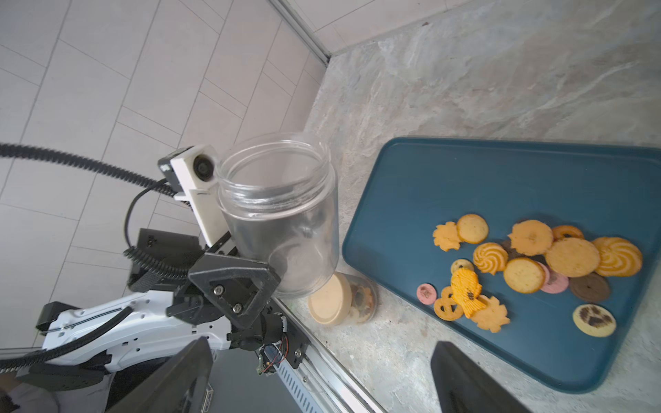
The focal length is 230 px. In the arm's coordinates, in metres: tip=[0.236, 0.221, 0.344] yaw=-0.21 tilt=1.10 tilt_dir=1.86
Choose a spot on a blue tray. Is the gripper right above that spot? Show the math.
Blue tray: pixel (590, 187)
Where the gripper would land: (488, 340)
Error right in the image ~ 0.147 m
Error up in the image ~ 0.162 m
Image right, in the arm's axes = (cos(yaw), sin(yaw)) = (cos(-0.21), sin(-0.21)) = (0.978, -0.208)
Image up, in the arm's axes = (-sin(yaw), cos(yaw)) = (0.208, 0.978)
Move = error right * image right + error up * image up = 0.147 * (0.978, -0.208) + 0.162 * (0.208, 0.978) = (0.177, 0.128) m
Goal = tip + move = (0.236, 0.221) + (0.177, 0.128) = (0.413, 0.349) m
Distance to move = sqrt(0.177**2 + 0.128**2) = 0.218 m
Lined up (within 0.02 m)? 0.218 >= 0.02, so no
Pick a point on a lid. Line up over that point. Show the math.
Lid: pixel (329, 303)
Where the gripper would land: (488, 340)
Error right in the image ~ -0.190 m
Error up in the image ~ 0.049 m
Image right, in the arm's axes = (cos(yaw), sin(yaw)) = (cos(-0.21), sin(-0.21)) = (0.978, -0.208)
Image up, in the arm's axes = (-sin(yaw), cos(yaw)) = (0.208, 0.978)
Move = error right * image right + error up * image up = -0.190 * (0.978, -0.208) + 0.049 * (0.208, 0.978) = (-0.176, 0.087) m
Goal = tip + move = (0.236, 0.221) + (-0.176, 0.087) = (0.060, 0.308) m
Distance to move = sqrt((-0.176)**2 + 0.087**2) = 0.196 m
Lined up already (within 0.02 m)? 0.196 >= 0.02, so no
